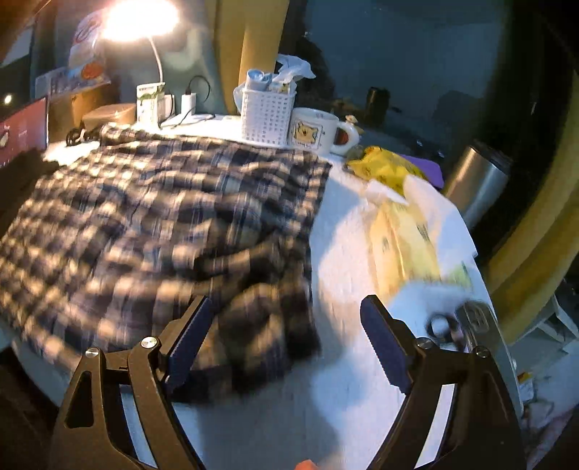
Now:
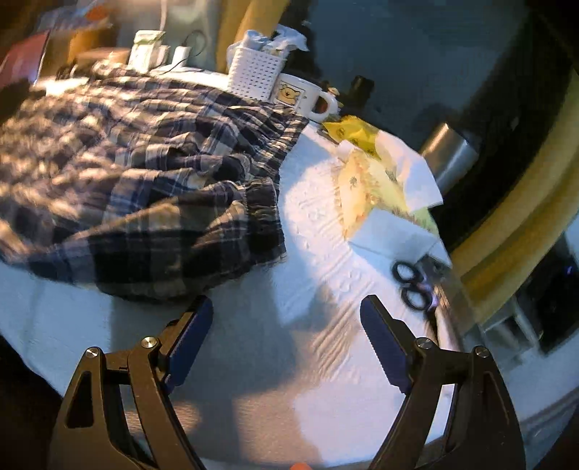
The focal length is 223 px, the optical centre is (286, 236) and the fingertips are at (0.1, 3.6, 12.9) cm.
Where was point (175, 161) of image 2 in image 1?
[203, 266]
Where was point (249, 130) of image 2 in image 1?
[272, 200]
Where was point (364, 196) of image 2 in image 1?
[396, 267]
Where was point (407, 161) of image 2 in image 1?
[438, 215]
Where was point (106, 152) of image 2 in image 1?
[133, 247]
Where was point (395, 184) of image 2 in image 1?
[427, 243]
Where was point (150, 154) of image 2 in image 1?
[177, 262]
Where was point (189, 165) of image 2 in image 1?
[217, 271]
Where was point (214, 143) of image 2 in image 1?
[239, 230]
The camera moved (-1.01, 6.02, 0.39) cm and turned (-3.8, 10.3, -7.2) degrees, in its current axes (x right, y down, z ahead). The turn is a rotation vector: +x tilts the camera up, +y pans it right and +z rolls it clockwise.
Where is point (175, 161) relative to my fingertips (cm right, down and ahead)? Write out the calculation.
Match in image 1: (203, 266)
Lens distortion: too large to triangulate
Estimated depth ≈ 14.4 cm
Right of the camera ≈ -8.3 cm
Down from the camera ≈ -5.6 cm
Offset = (right, down, depth) - fingertips = (-8.3, -5.6, 14.4) - (0.1, 3.6, 12.9) = (-8.4, -9.2, 1.5) cm
Between the fingers? no
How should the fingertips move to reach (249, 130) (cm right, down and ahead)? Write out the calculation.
Match in image 1: (272, 200)
Lens distortion: too large to triangulate
Estimated depth ≈ 22.9 cm
Right of the camera ≈ -4.3 cm
Down from the camera ≈ -12.0 cm
Offset = (right, down, depth) - fingertips = (-4.3, -12.0, 22.9) - (0.1, 3.6, 12.9) = (-4.4, -15.6, 10.0) cm
Between the fingers? no
